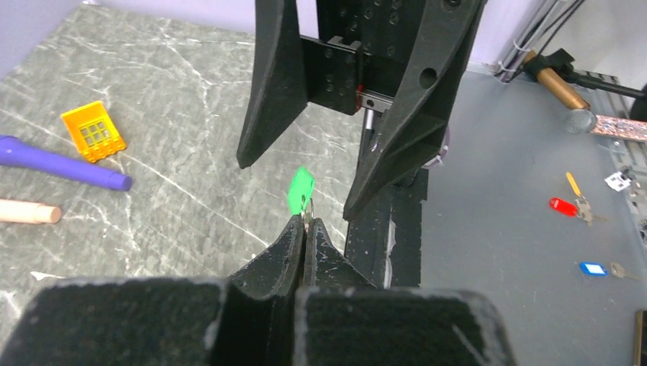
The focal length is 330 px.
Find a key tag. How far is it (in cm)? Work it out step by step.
Position in the image: (591, 268)
Endpoints: (579, 268), (606, 270)
Apparent span = sqrt((606 - 579)^2 + (270 - 268)^2) = 27 px
Real span ≈ 4.4 cm
Depth = focal length * real span / apparent span = 330 * 4.4 / 27 = 53.8 cm
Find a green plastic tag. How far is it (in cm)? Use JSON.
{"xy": [302, 187], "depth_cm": 15.1}
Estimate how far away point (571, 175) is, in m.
0.622
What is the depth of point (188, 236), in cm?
50.2
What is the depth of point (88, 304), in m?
0.035
